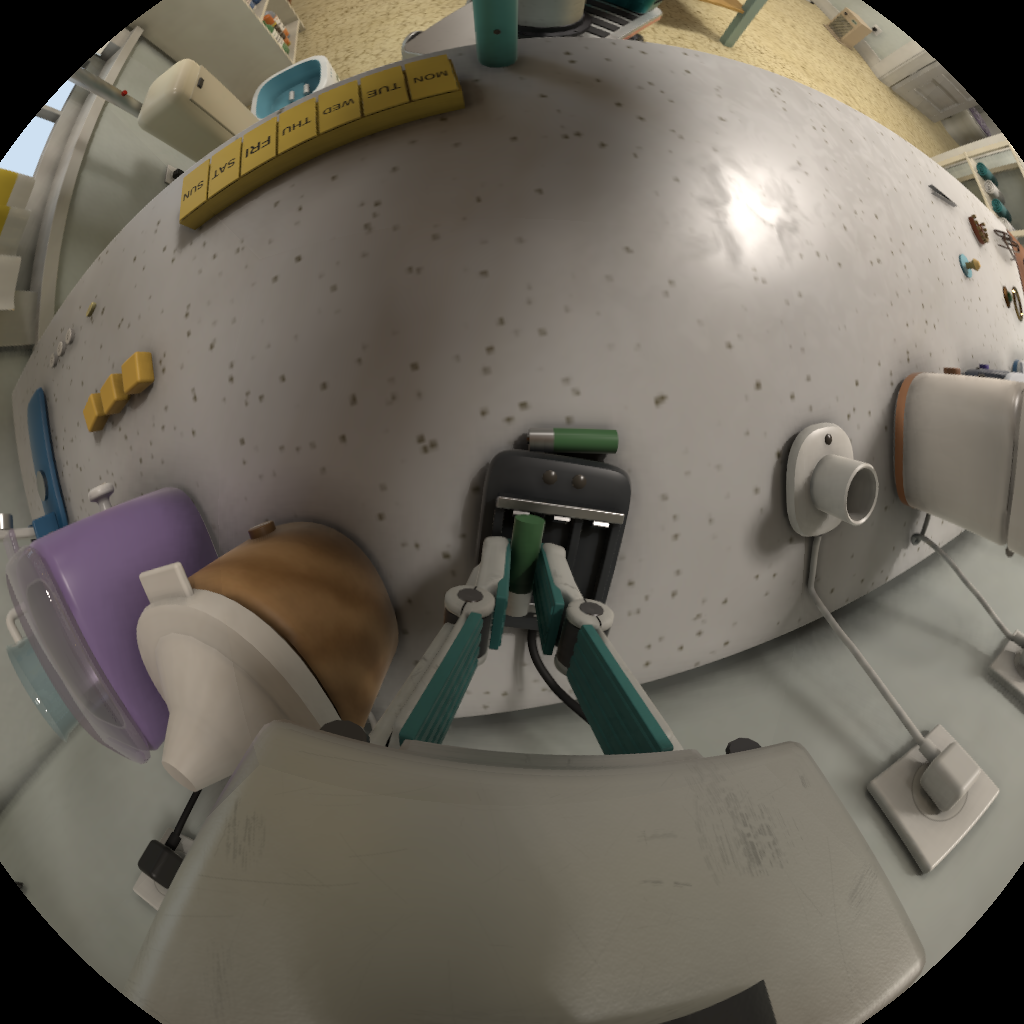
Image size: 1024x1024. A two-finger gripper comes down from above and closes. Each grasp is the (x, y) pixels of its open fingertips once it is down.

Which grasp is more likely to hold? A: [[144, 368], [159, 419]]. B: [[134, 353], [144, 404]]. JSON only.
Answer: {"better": "B", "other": "finger_hits_object"}

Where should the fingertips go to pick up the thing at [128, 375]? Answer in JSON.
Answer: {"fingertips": [[139, 345], [147, 403]]}

